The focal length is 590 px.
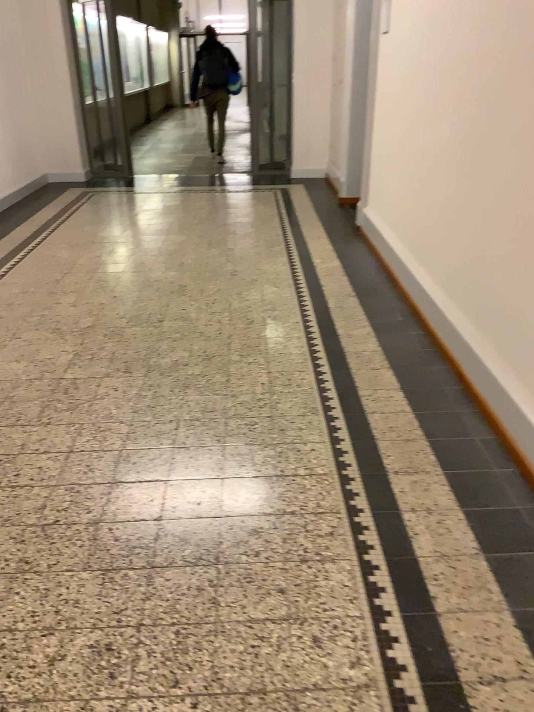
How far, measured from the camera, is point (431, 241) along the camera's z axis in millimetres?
3203

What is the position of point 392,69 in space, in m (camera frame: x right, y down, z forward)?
(0.86, -1.89, 4.00)

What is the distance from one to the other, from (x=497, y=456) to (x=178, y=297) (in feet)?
7.50

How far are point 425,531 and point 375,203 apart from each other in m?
3.23

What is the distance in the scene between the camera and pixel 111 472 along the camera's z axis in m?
2.18

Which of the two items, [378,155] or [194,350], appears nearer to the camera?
[194,350]

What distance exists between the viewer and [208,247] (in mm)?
4789

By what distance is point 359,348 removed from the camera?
3129 mm

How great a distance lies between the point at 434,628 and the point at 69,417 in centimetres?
167

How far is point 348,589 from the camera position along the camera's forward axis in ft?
5.52

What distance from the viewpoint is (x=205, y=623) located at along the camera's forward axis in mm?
1589

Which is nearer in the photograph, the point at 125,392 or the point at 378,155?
the point at 125,392

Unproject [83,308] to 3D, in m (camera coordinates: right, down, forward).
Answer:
(-1.14, -0.25, 3.68)

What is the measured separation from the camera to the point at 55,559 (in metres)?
1.80

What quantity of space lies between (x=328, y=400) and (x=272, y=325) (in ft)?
2.91

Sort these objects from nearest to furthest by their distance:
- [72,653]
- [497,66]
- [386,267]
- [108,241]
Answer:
[72,653] → [497,66] → [386,267] → [108,241]

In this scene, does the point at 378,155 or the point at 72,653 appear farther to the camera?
the point at 378,155

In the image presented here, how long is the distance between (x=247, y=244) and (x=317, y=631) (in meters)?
3.66

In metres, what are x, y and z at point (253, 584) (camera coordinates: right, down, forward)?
(-0.04, 0.68, 1.71)

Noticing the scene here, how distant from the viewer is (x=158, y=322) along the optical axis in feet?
11.4

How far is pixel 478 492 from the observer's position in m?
2.05

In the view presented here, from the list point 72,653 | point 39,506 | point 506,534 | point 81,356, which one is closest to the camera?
point 72,653

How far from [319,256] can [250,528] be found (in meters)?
2.98
